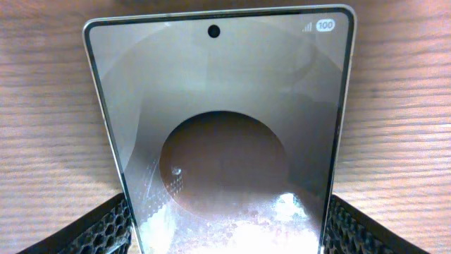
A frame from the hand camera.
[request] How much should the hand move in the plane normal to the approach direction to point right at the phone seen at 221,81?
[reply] 0.1 centimetres to the left, then 5.2 centimetres up
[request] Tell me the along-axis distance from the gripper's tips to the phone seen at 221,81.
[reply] 0.5 centimetres
